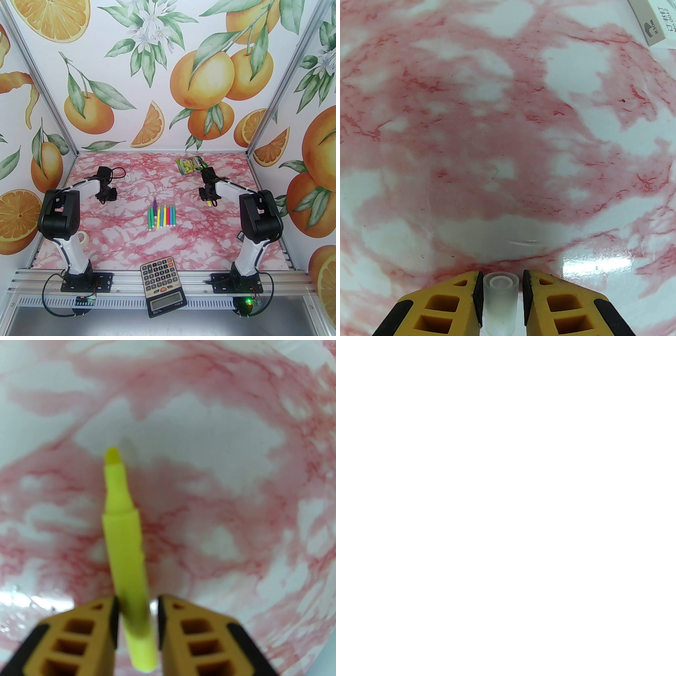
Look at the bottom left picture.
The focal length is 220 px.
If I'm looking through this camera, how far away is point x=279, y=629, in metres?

0.142

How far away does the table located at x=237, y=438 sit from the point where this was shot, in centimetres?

10.4

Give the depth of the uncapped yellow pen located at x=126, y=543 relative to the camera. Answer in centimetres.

8.2

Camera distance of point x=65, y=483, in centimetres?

8.6

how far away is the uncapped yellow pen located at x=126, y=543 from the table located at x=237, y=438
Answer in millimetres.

74

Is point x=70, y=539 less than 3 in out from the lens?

no

